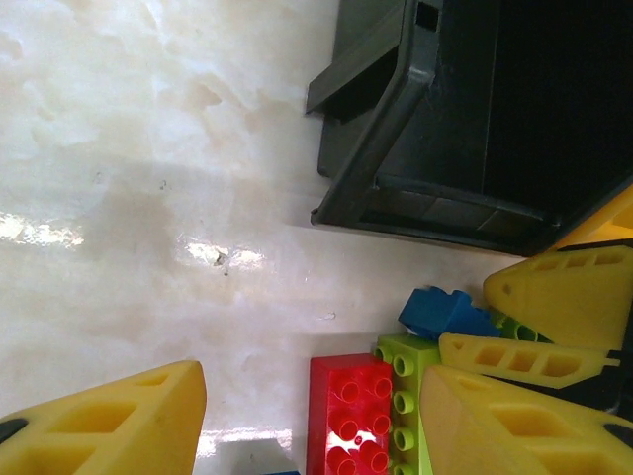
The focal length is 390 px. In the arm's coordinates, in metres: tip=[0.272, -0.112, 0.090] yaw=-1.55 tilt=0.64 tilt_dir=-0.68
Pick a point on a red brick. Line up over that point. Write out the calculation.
Red brick: at (346, 416)
Spot straight below the gripper: (232, 325)
Gap right in the picture ~ 0.044 m
Gap up in the picture ~ -0.038 m
Picture right, in the arm's axes = (cos(yaw), sin(yaw)) = (cos(-1.55), sin(-1.55)) = (0.021, -1.000)
Picture up, in the arm's axes = (-sin(yaw), cos(yaw)) = (1.000, 0.021)
Move = gap right * picture right + gap up * picture up = 0.044 * (0.021, -1.000) + (-0.038) * (1.000, 0.021) = (-0.037, -0.045) m
Goal = tip + move = (0.272, -0.112) + (-0.037, -0.045) = (0.235, -0.157) m
Length of the move = sqrt((-0.037)**2 + (-0.045)**2) = 0.058 m
Lined up before moving (within 0.02 m)? 0.058 >= 0.02, so no
